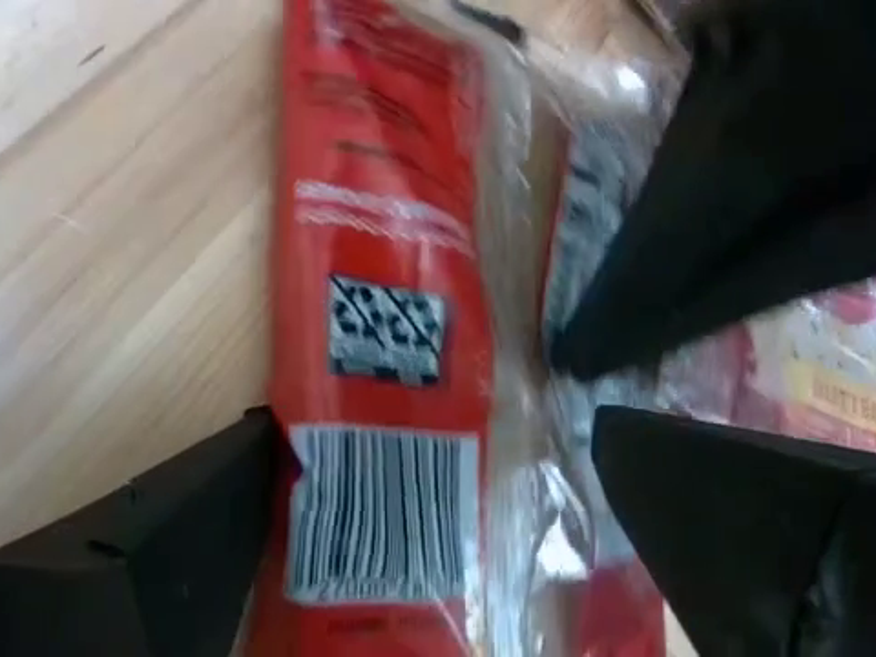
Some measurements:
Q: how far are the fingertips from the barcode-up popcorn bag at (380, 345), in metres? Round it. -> 0.02 m
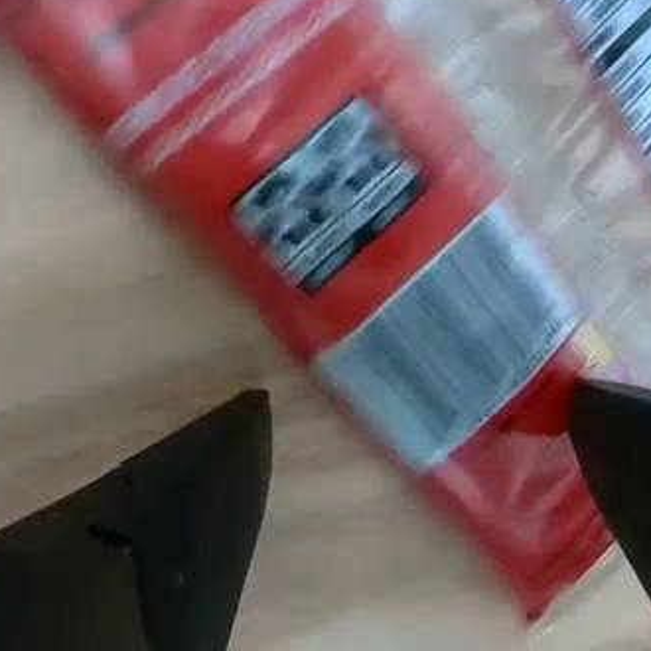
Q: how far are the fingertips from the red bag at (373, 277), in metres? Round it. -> 0.03 m
